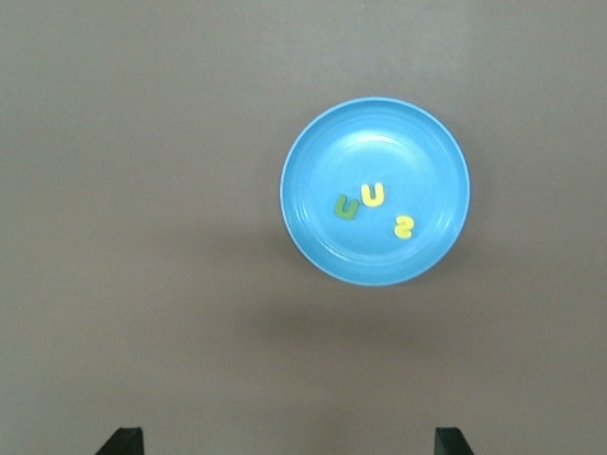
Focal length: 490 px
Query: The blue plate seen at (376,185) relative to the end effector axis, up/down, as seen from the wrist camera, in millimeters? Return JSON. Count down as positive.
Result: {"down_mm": -100}
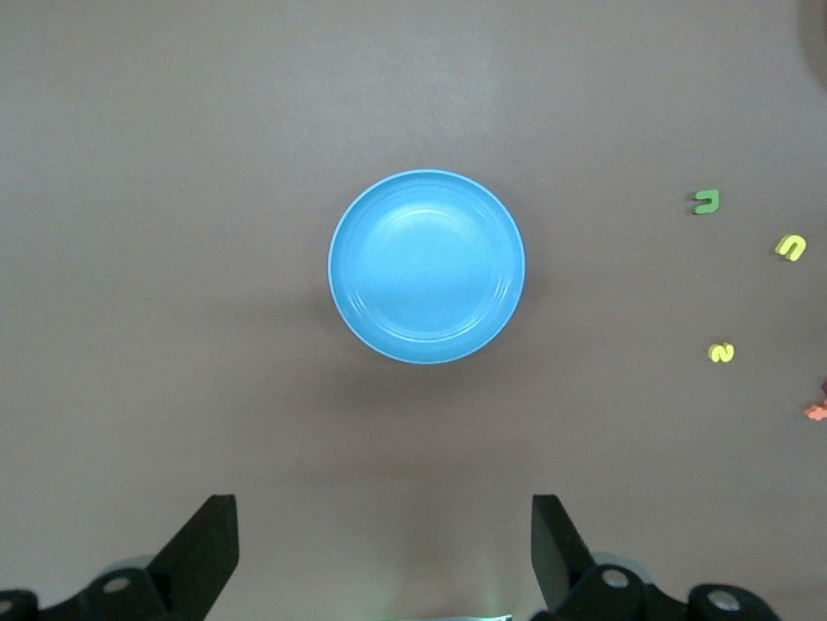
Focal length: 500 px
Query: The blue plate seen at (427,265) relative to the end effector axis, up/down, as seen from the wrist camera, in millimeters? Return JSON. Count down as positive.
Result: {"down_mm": -83}
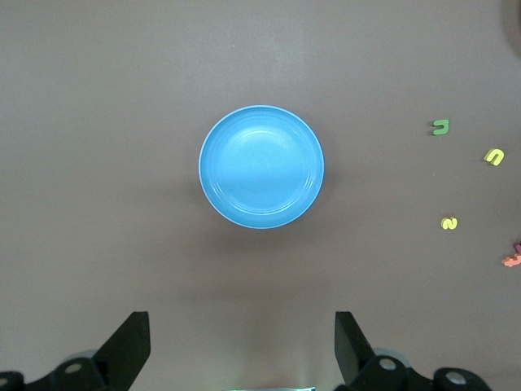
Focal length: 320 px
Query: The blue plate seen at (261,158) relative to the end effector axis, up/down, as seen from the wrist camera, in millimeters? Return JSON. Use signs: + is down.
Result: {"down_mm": -97}
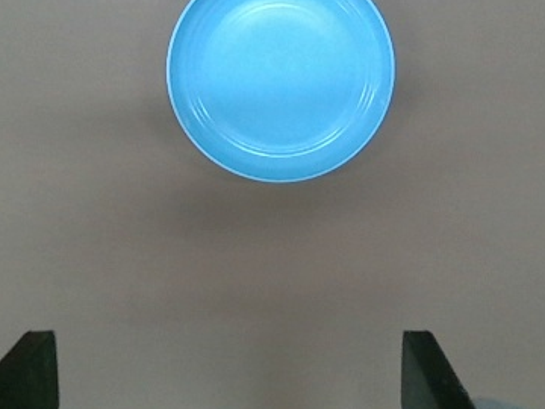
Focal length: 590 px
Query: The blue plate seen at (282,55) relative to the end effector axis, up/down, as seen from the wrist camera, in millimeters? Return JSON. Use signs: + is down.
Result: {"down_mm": -89}
